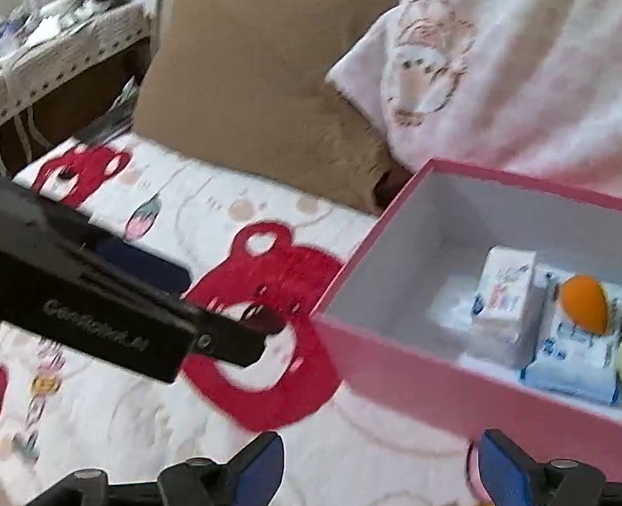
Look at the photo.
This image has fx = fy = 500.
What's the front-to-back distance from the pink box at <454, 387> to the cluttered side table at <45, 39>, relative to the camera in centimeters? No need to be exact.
96 centimetres
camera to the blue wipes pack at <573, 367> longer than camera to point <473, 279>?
nope
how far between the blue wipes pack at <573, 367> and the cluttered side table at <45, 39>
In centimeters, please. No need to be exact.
150 centimetres
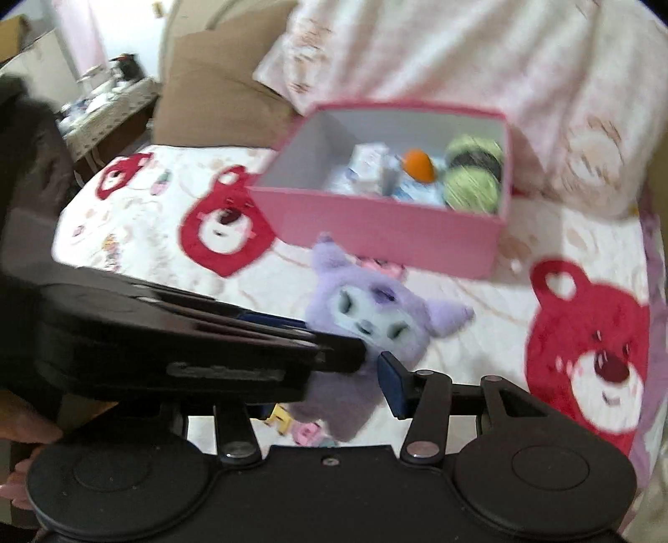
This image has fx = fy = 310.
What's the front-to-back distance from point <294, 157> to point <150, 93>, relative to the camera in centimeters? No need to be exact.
67 centimetres
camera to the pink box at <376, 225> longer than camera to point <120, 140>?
nope
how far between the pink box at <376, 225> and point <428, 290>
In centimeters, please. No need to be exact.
9 centimetres
